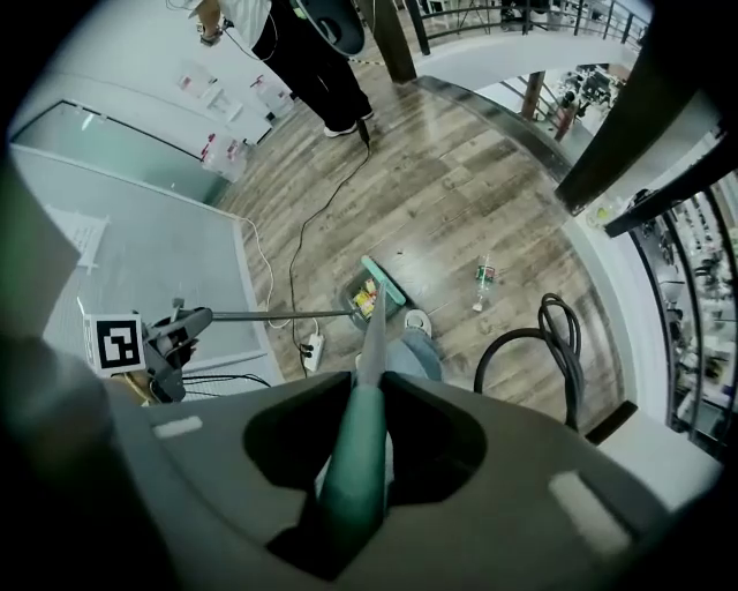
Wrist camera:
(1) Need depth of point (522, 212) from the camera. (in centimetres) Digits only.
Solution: 56.2
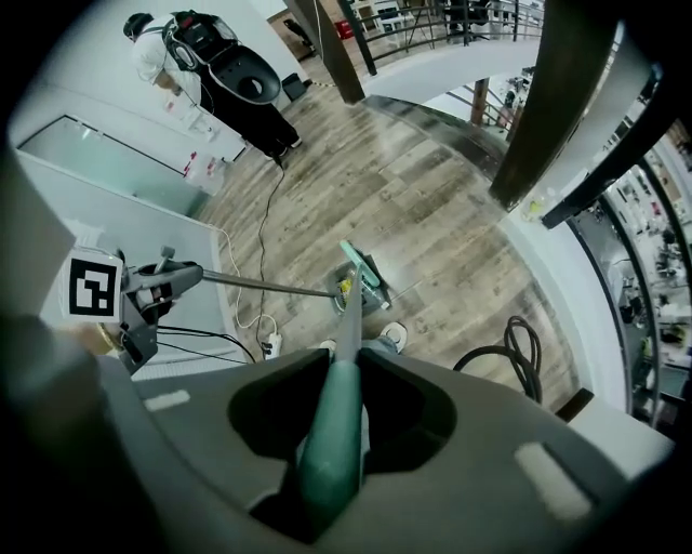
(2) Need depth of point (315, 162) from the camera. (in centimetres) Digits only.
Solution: 102.6
